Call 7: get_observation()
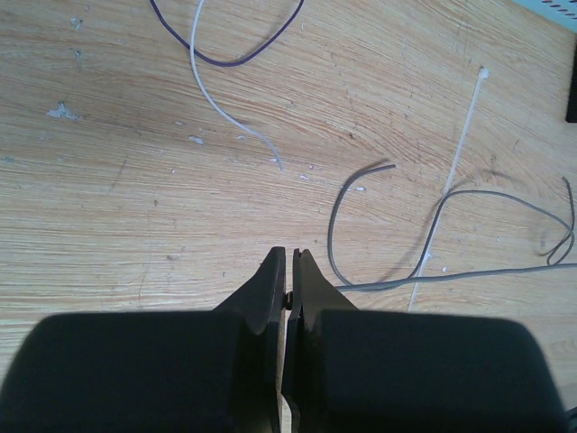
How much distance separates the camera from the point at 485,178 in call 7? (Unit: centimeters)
35.6 cm
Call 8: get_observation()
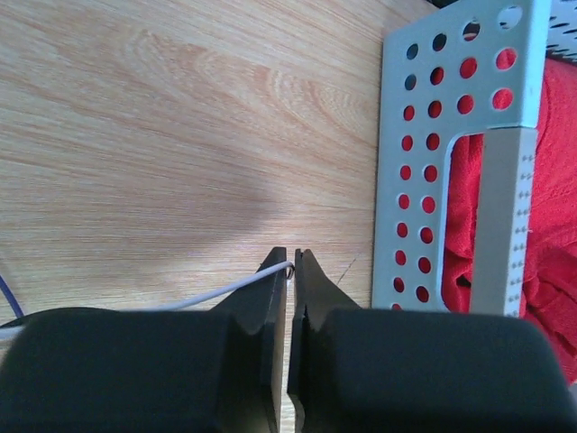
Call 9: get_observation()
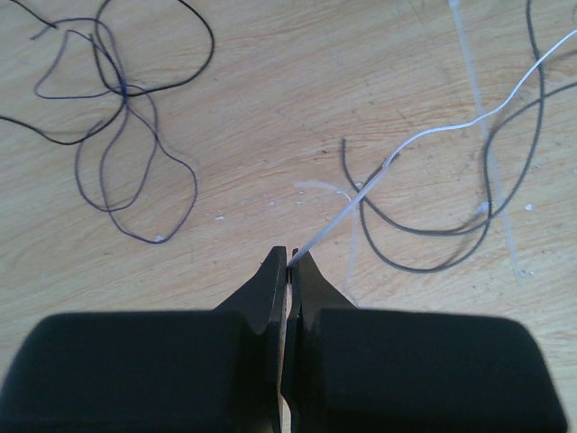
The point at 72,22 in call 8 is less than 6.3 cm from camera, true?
no
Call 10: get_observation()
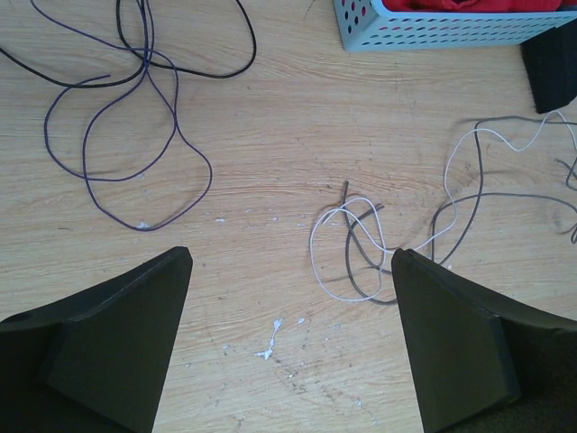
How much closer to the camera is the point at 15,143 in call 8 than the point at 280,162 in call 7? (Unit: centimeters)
12.7 cm
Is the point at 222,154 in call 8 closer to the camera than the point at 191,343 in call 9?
no
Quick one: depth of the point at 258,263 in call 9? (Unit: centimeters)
33.1 cm
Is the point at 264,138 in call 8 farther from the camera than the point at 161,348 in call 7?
yes
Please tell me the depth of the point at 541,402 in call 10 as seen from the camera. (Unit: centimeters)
6.3 cm
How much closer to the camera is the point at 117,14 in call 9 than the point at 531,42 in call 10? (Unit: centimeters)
10.2 cm
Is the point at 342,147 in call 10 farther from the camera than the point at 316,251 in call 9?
yes
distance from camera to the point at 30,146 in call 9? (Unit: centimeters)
37.3 cm
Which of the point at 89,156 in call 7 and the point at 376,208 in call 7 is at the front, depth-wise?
the point at 89,156 in call 7
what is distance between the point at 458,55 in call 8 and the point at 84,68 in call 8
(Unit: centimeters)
14.3 cm
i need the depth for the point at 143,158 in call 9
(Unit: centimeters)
35.0 cm
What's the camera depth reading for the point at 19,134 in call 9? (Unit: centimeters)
37.5 cm
